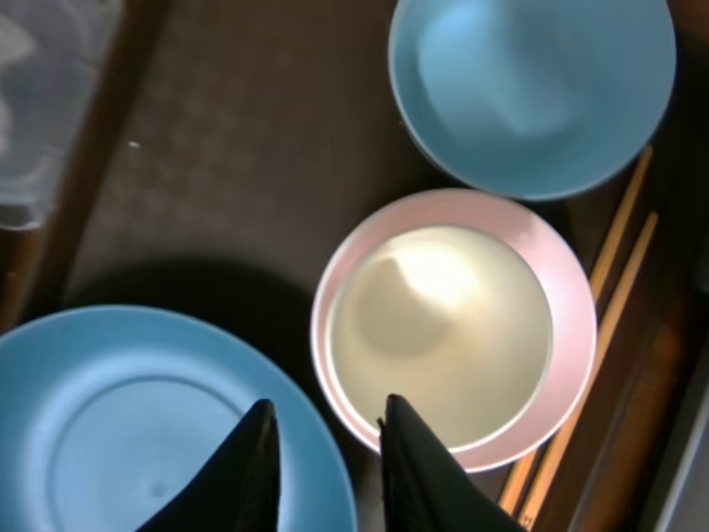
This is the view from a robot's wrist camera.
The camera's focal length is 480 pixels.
[request] Is the light-blue bowl near 533,79 on the gripper's right or left side? Reply in plain English.
[reply] I'm going with right.
[request] Is the pink-rimmed bowl near 458,207 leftward or rightward of the gripper? Reply in plain English.
[reply] Hmm, right.
[request] How far above or below the gripper's pointing line is the light-blue bowl near 533,79 in the wrist camera image? (Unit: meters) Reply in plain English.
[reply] You need 0.056 m up.
[request] Question for the scene: gripper goes 0.37 m ahead in its facing direction — is the light-blue bowl near 533,79 still beyond it? Return a boolean.
[reply] False
[request] How far in the gripper's pointing direction does the pink-rimmed bowl near 458,207 lie beyond the fingertips? (Unit: meters) Reply in plain English.
[reply] 0.124 m forward.
